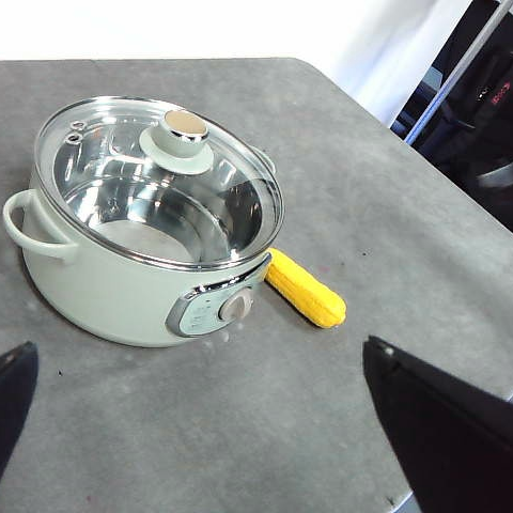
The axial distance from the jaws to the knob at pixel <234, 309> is 11 inches.
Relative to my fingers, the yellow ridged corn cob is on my right.
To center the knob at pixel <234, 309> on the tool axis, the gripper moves 1 inch to the right and 5 inches down.
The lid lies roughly 17 inches from the fingertips.
